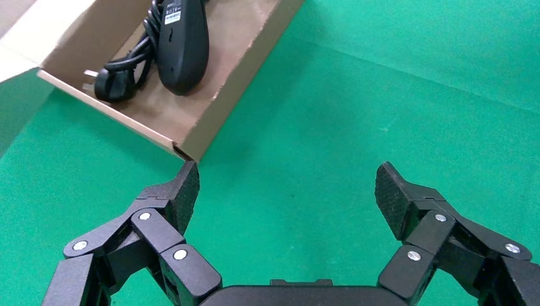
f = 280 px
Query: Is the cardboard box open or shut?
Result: It is open.
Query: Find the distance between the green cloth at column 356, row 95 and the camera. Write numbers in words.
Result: twenty-five centimetres
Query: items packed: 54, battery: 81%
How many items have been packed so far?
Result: So far, 54 items have been packed.
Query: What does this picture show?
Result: A black two-fingered gripper is over a green surface, with a cardboard box holding a black corded device at the upper left.
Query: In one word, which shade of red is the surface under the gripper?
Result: Green
